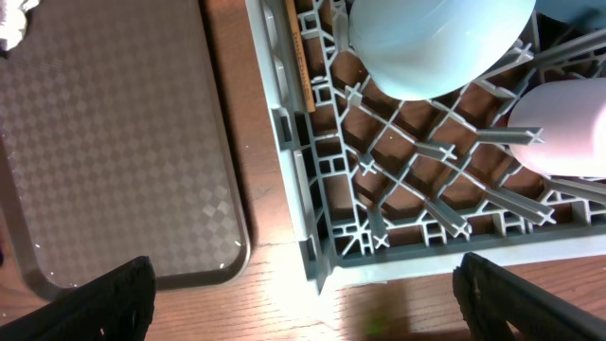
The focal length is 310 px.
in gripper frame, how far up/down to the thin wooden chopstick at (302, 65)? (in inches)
1.6 inches up.

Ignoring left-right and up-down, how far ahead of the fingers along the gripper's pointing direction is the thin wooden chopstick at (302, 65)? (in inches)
Roughly 8.7 inches.

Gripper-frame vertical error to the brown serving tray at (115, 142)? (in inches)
1.7 inches down.

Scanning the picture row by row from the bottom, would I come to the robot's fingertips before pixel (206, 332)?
No.

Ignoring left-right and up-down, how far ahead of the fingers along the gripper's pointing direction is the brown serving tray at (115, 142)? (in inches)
Roughly 9.9 inches.

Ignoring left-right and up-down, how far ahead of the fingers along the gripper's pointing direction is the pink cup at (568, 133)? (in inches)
Roughly 4.3 inches.

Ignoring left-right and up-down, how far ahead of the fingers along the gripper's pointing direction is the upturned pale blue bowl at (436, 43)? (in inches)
Roughly 4.7 inches.

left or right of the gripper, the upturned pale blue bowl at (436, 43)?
Right.

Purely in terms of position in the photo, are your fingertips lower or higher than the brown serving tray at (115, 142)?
Lower.

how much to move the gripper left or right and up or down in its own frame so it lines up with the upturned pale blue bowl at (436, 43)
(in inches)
3.1 inches right and 2.5 inches up.

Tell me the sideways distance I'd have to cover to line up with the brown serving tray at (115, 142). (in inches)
8.3 inches left.

